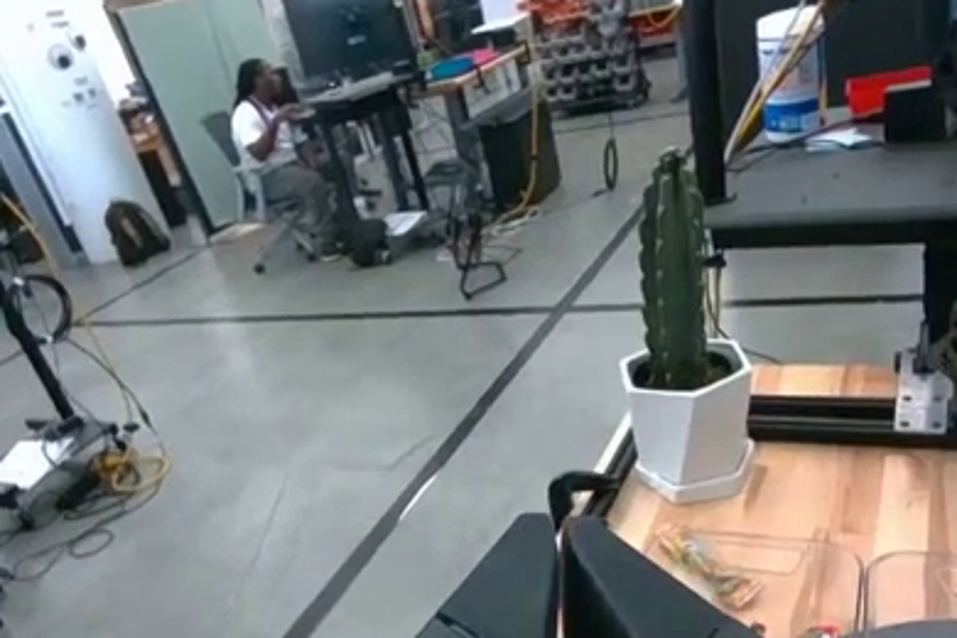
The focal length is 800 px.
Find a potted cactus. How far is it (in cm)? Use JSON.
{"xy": [685, 376], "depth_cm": 85.7}
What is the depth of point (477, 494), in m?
2.496
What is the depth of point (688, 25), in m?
1.244
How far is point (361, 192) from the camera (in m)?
4.927
